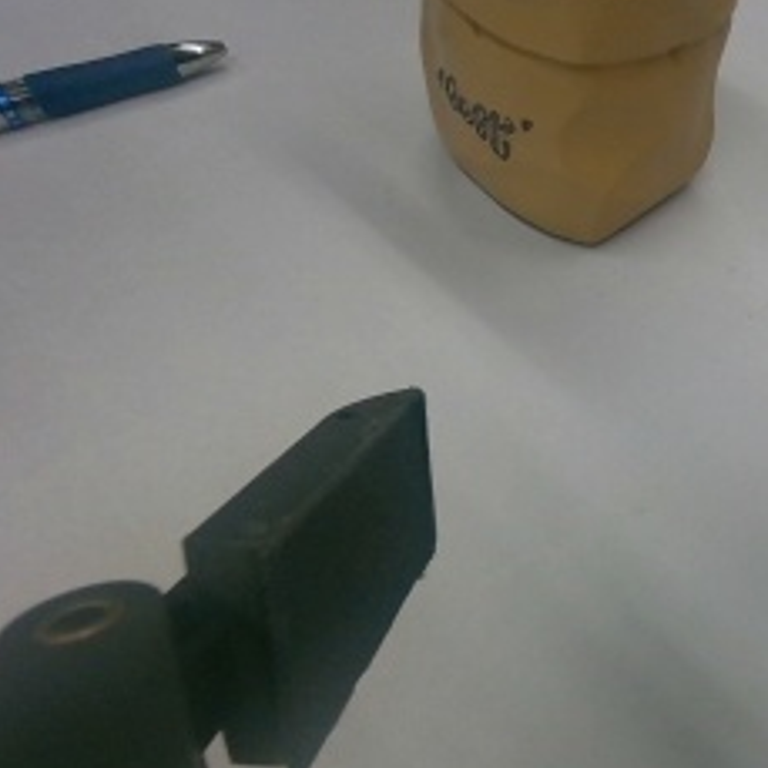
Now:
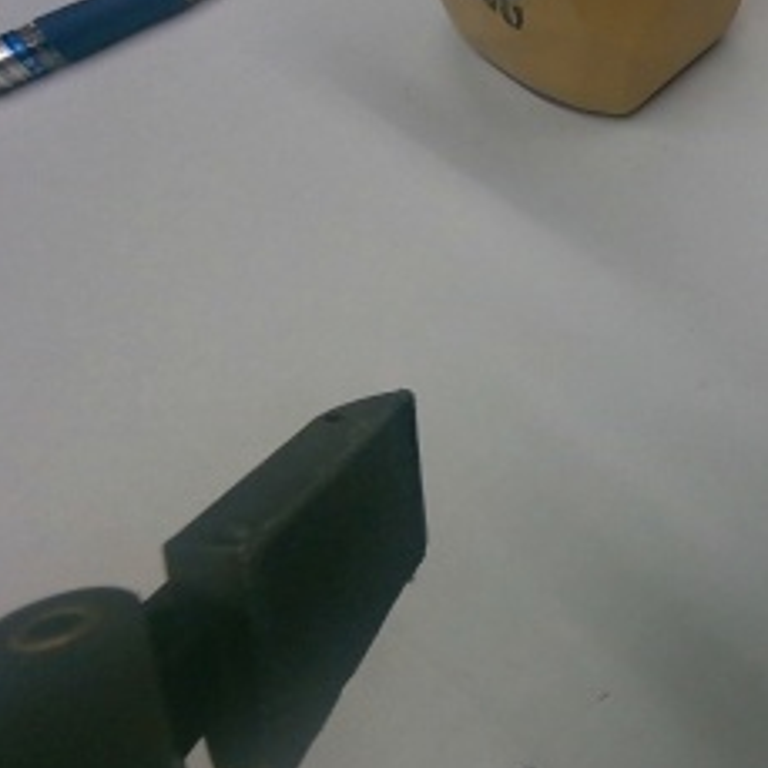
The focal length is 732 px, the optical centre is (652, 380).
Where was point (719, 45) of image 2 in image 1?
[683, 192]
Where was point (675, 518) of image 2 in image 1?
[605, 637]
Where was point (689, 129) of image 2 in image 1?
[649, 264]
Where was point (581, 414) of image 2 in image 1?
[524, 526]
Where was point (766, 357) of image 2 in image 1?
[702, 487]
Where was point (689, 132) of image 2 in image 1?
[649, 267]
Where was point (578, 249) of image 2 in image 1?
[536, 365]
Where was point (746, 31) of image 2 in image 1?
[708, 182]
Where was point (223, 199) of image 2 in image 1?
[191, 274]
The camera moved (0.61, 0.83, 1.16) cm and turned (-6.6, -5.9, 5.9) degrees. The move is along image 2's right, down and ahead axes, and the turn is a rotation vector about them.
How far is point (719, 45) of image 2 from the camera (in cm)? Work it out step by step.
Match in image 1: (683, 192)
Lens distortion: small
Corrected for the turn = (683, 192) rotated by (6.6, 5.9, -5.9) degrees = (737, 91)
Disparity in y = 91 - 45 = 46 px
Pixels from centre = 91 - 380 = -289 px
Depth = (focal length * move down - pixels from centre * move ahead) / disparity = (732 * 0.83 - (-289) * 1.16) / 46 = (607.56 - (-335.24)) / 46 = 942.8 / 46 = 20.5 cm
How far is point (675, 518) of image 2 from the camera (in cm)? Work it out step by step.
Match in image 1: (605, 637)
Lens distortion: small
Corrected for the turn = (605, 637) rotated by (6.6, 5.9, -5.9) degrees = (702, 545)
Disparity in x = 702 - 675 = 27 px
Pixels from centre = 702 - 652 = 50 px
Depth = (focal length * move right - pixels from centre * move ahead) / disparity = (732 * 0.61 - 50 * 1.16) / 27 = (446.52 - 58) / 27 = 388.52 / 27 = 14.4 cm
